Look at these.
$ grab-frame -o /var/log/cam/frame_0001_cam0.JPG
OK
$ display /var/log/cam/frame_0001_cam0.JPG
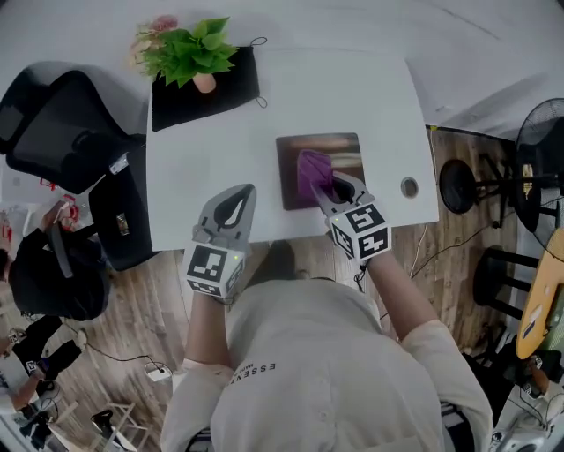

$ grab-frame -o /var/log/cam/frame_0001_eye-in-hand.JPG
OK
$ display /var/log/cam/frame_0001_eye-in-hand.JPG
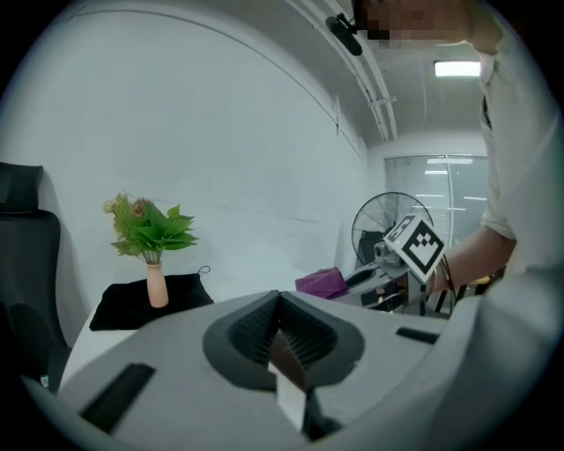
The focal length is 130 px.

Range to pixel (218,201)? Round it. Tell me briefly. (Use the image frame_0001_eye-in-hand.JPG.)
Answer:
The range from the camera to pixel (218,201) is 0.51 m.
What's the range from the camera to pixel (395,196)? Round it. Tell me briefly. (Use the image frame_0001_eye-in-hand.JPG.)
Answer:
Measured from the camera, pixel (395,196) is 0.97 m away.
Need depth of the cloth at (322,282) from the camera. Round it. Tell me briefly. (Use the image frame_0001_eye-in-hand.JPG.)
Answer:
The camera sees the cloth at (322,282) at a depth of 0.18 m.
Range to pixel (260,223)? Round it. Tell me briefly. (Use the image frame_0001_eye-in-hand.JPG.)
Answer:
Relative to the camera, pixel (260,223) sits at a depth of 0.64 m.
